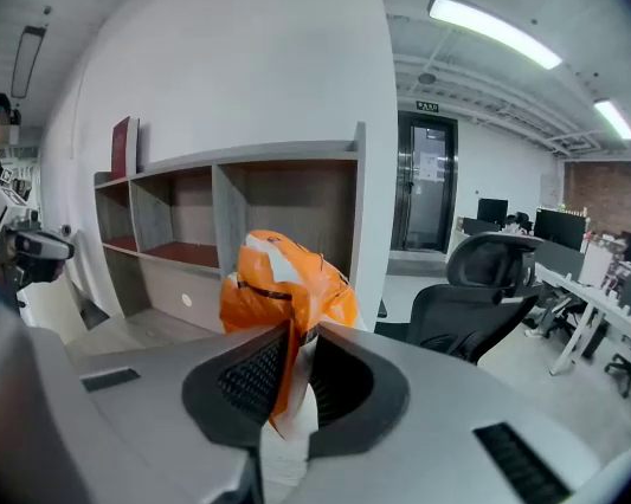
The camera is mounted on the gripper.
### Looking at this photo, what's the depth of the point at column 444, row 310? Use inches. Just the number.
17.6

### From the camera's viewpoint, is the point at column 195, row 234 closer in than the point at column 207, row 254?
Nope

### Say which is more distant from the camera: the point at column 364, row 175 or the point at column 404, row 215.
point at column 404, row 215

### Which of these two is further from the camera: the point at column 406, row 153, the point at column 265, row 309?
point at column 406, row 153

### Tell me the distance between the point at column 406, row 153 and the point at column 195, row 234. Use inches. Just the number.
129.9

